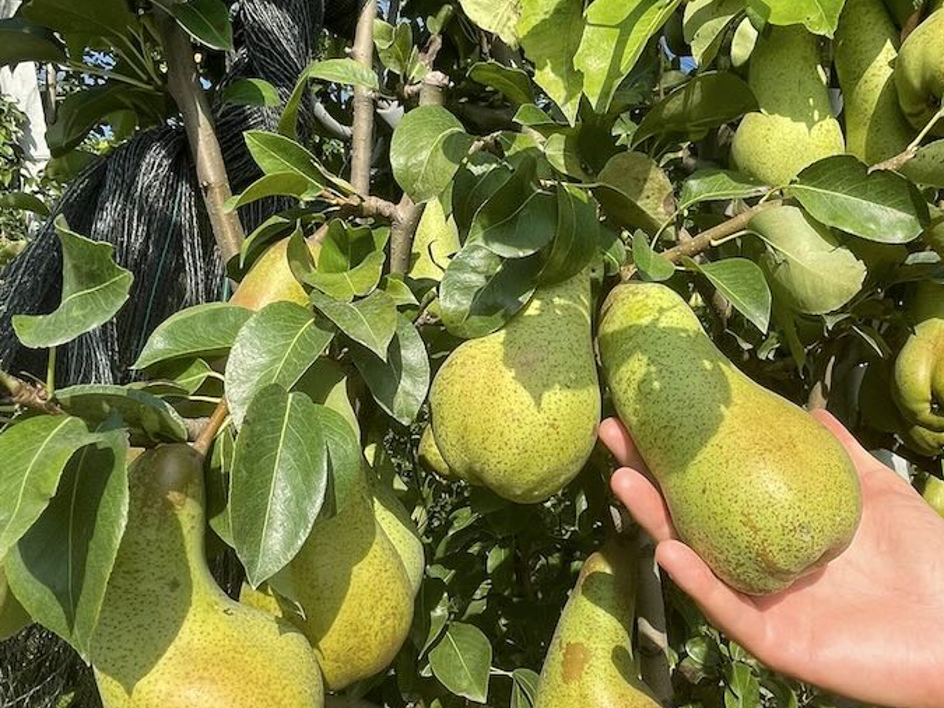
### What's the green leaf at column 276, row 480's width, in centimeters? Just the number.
3.9

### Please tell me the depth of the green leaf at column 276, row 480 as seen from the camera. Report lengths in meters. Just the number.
0.528

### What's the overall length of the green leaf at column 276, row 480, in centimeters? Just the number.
8.0

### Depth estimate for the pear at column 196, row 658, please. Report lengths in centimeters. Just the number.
57.0

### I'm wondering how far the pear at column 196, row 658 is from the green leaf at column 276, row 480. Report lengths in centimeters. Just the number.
9.8

